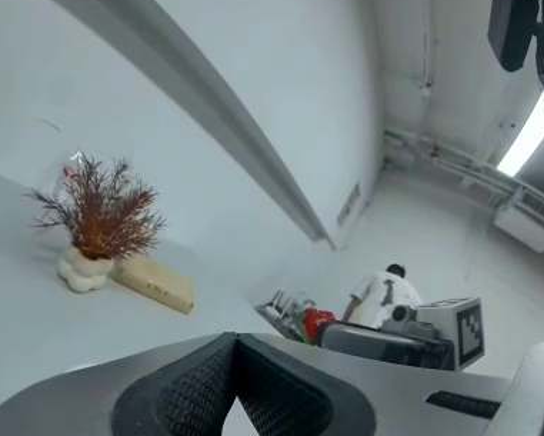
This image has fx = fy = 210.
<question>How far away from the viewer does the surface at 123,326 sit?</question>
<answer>It's roughly 32.1 centimeters from the lens.</answer>
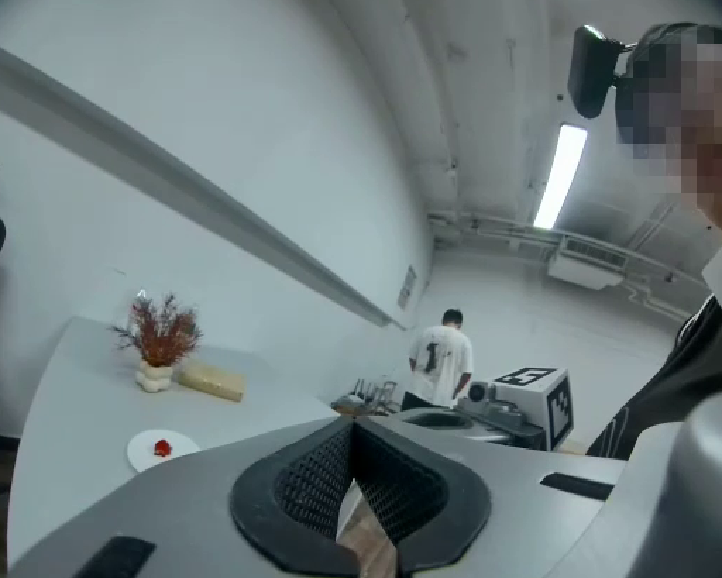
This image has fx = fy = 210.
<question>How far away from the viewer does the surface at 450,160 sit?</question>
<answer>It's roughly 184.7 centimeters from the lens.</answer>
